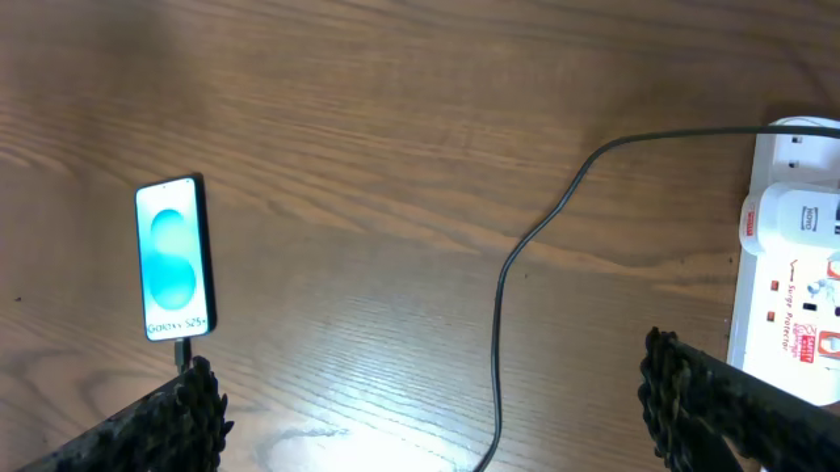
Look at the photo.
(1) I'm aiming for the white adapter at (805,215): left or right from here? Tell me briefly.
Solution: My answer: right.
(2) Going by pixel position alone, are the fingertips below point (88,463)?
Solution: No.
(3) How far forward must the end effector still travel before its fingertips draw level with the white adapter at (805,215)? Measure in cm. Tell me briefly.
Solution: Roughly 18.3 cm.
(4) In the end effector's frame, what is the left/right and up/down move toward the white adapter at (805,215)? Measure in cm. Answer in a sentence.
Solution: You'd move 25.0 cm right and 3.1 cm down.
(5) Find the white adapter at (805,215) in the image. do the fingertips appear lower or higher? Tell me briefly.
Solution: In the image, the fingertips appear lower than the white adapter at (805,215).
